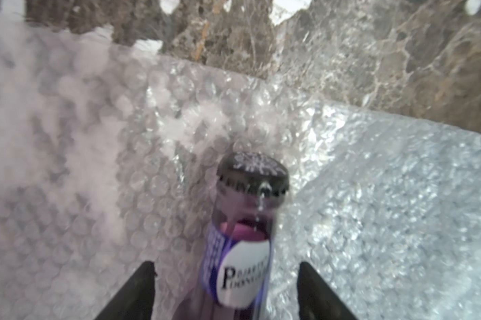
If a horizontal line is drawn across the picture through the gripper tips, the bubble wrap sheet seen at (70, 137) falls above it.
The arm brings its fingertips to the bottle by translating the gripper 0.2 cm to the left, 0.6 cm down and 1.3 cm back.
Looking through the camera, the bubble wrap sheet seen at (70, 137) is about 11.2 cm away.
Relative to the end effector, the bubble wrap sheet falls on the left.
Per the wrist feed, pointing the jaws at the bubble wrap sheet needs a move up.
